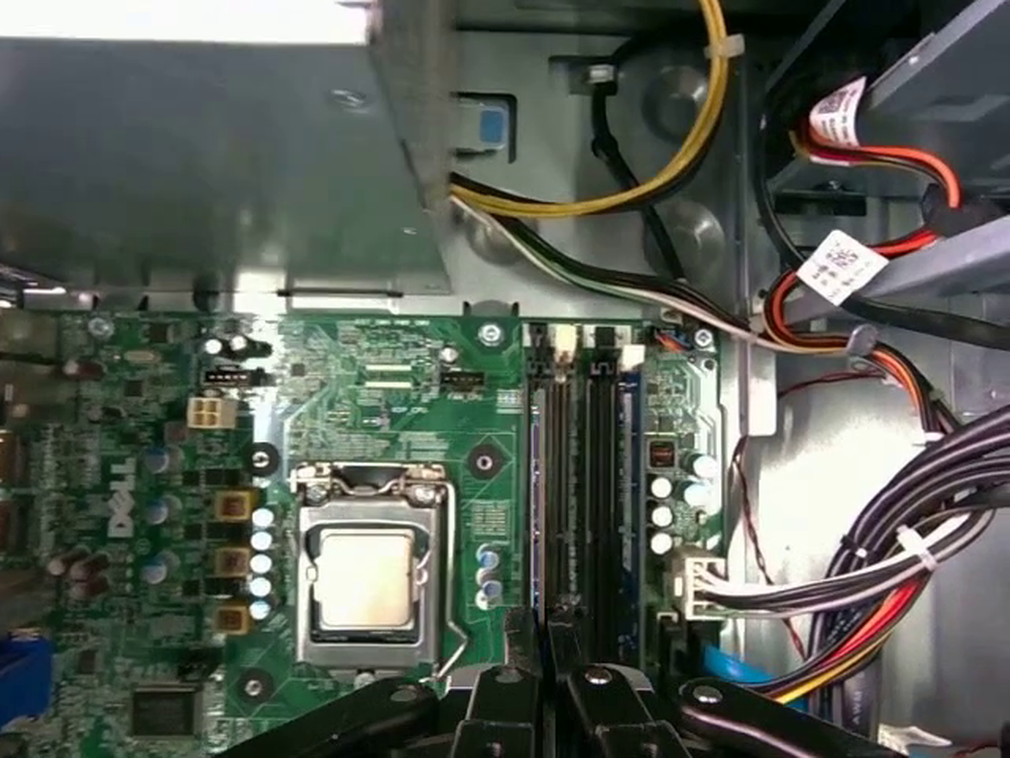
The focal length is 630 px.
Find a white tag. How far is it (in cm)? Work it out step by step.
Pixel: (843, 264)
Edge pixels: (817, 247), (864, 287)
Size in pixels = sqrt((864 - 817)^2 + (287 - 247)^2) = 62 px
Physical size ≈ 1.4 cm
Depth = focal length * physical size / size in pixels = 630 * 1.4 / 62 = 14.2 cm
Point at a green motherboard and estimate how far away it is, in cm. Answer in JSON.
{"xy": [166, 493], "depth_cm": 20.8}
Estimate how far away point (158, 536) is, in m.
0.21
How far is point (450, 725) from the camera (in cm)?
9.4
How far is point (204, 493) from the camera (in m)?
0.21
